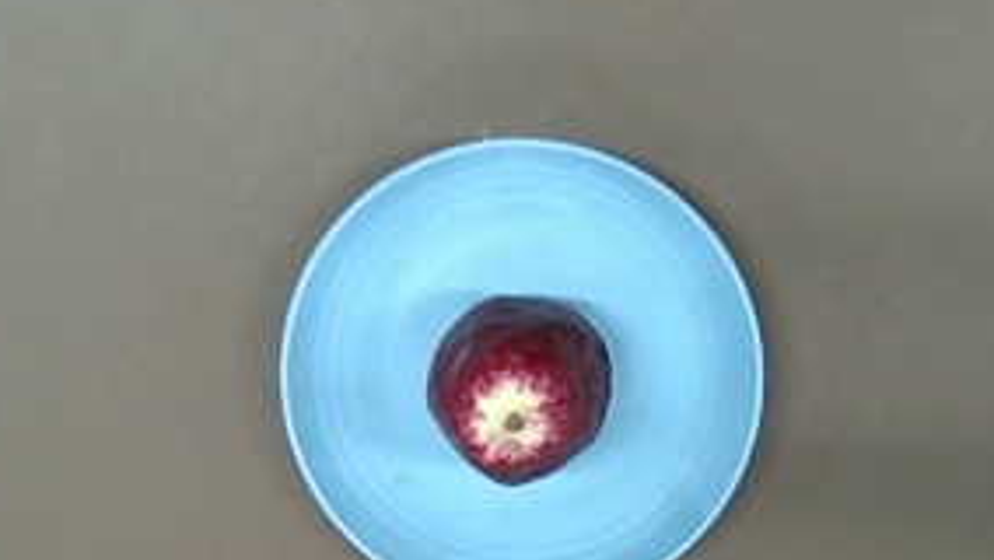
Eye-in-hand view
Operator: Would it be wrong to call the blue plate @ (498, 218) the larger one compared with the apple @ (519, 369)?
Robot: No
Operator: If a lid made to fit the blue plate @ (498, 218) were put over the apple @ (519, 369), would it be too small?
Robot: No
